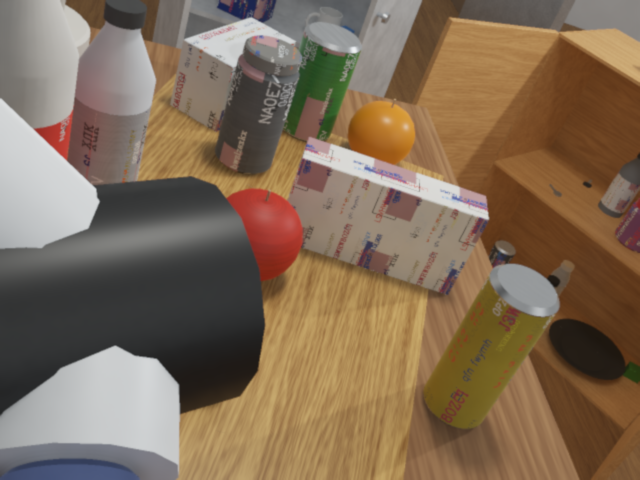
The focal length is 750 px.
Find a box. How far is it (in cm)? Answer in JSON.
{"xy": [385, 216], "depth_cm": 67.4}
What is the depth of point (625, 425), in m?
1.641
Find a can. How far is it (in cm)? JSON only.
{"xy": [321, 80], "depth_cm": 81.4}
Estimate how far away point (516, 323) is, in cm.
51.4
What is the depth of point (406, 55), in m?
2.985
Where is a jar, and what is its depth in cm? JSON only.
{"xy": [258, 104], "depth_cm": 71.9}
